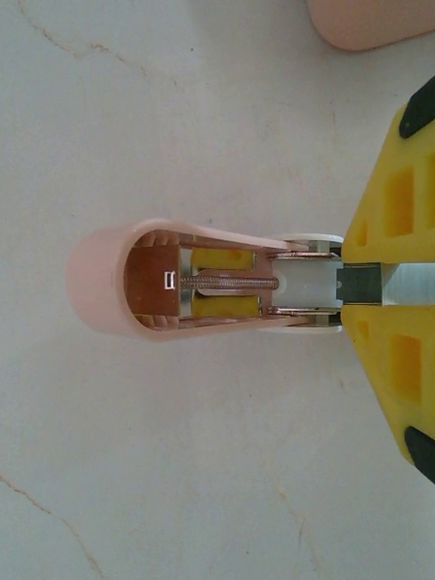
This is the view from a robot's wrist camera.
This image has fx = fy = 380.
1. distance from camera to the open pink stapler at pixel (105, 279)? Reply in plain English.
The open pink stapler at pixel (105, 279) sits about 61 mm away.
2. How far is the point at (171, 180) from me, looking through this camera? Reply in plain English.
The camera is 132 mm from the point at (171, 180).
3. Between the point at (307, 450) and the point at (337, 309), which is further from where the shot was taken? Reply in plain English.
The more distant is the point at (307, 450).
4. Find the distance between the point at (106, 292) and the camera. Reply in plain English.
I'd estimate 61 mm.
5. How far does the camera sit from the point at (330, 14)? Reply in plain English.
I'd estimate 109 mm.
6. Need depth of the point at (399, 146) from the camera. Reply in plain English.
Roughly 64 mm from the viewpoint.
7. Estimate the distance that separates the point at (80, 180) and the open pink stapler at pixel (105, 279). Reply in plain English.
Roughly 89 mm.
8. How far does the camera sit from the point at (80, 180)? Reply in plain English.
That's 136 mm.
